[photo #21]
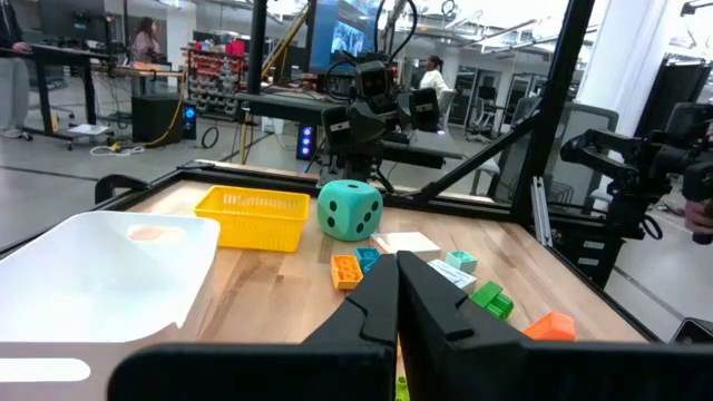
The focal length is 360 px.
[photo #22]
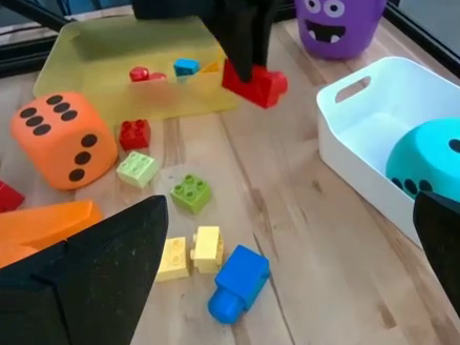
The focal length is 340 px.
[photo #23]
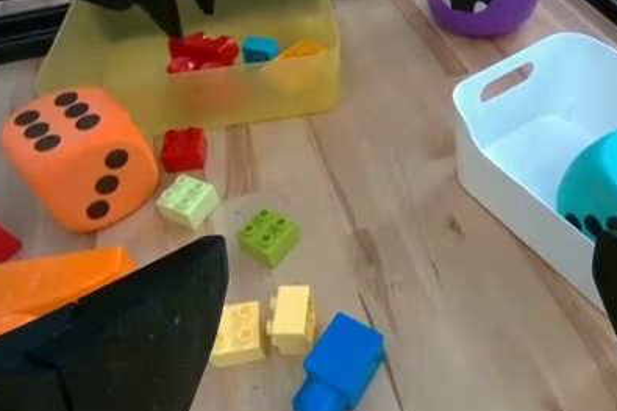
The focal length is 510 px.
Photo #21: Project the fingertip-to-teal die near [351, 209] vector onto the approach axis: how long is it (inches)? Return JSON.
{"estimate_in": 16.5}

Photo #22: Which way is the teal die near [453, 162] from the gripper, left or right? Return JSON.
{"estimate": "right"}

